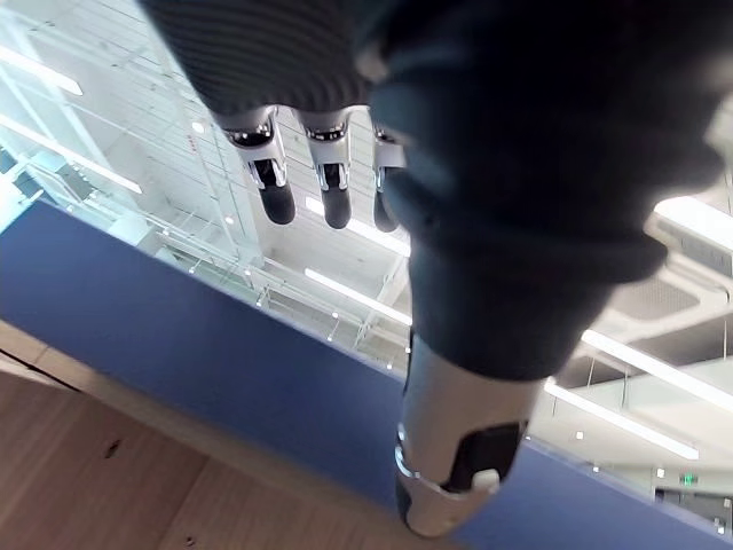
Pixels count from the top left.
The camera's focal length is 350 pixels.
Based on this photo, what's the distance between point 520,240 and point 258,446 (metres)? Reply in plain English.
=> The distance is about 0.100 metres.
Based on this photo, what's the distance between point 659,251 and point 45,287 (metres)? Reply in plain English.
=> The distance is about 0.169 metres.
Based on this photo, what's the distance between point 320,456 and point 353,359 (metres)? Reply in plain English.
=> The distance is about 0.032 metres.
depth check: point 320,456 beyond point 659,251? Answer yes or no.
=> yes
